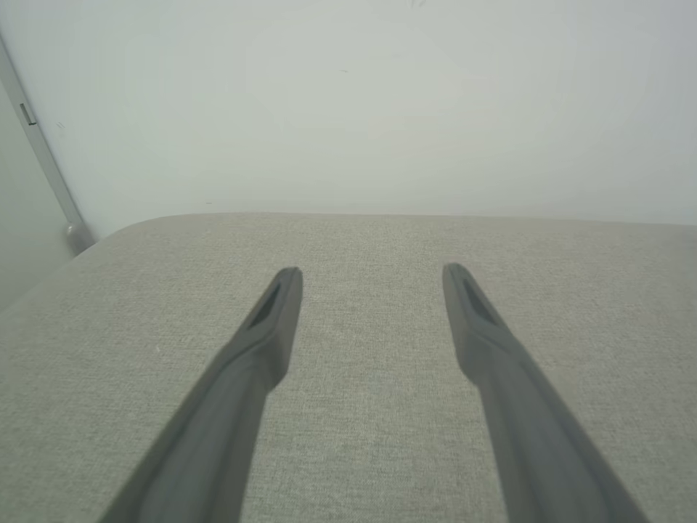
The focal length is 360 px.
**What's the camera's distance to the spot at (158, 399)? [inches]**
9.7 inches

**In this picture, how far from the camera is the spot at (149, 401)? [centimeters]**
24.6 centimeters

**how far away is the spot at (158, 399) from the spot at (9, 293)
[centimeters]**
62.5 centimeters

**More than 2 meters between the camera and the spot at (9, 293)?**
no

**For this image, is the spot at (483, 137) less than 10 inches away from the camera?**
no

